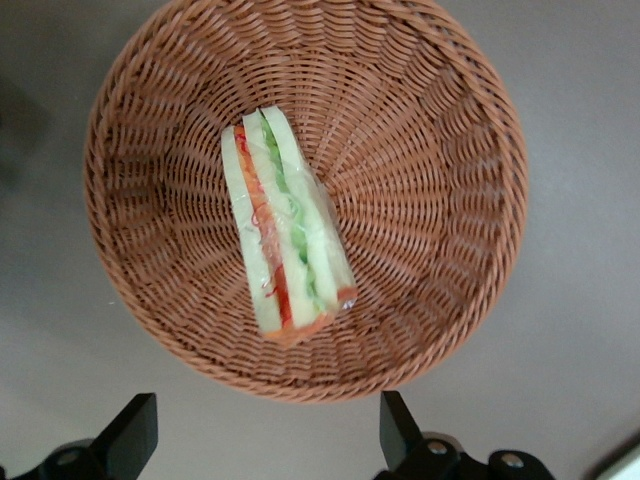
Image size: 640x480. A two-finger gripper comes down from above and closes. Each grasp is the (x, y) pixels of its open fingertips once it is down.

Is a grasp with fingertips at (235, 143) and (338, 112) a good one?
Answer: No

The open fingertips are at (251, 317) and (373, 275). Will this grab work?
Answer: Yes

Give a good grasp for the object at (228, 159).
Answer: [[232, 265], [349, 220]]

